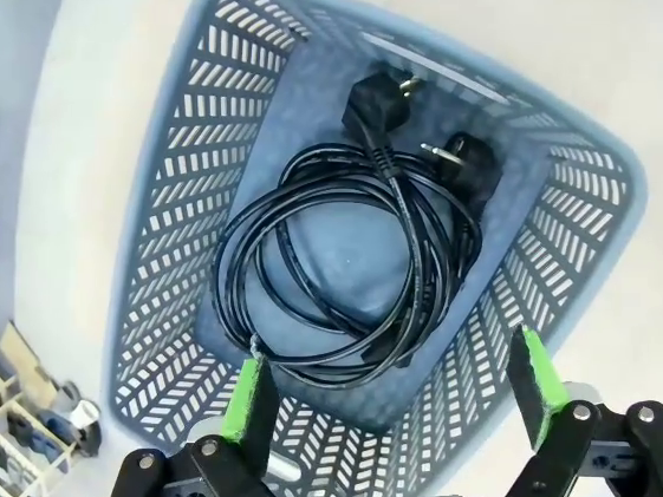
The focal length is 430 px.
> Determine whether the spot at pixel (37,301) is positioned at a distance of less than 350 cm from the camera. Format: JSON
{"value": true}
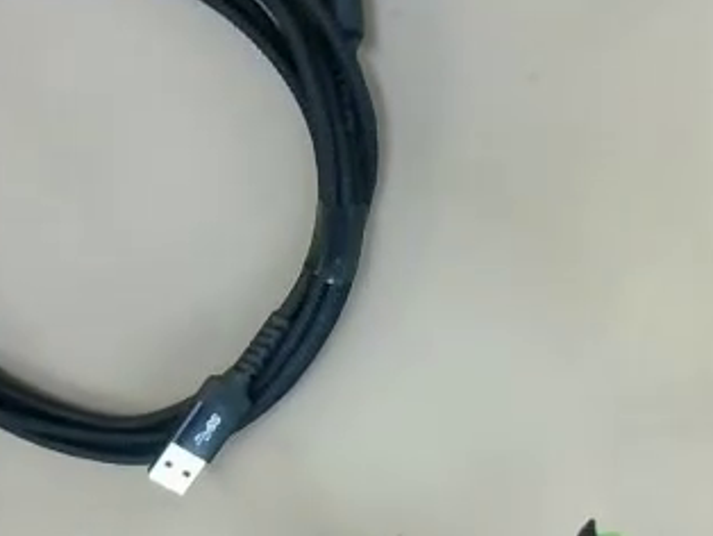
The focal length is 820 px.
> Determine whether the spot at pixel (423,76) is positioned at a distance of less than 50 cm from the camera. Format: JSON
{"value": true}
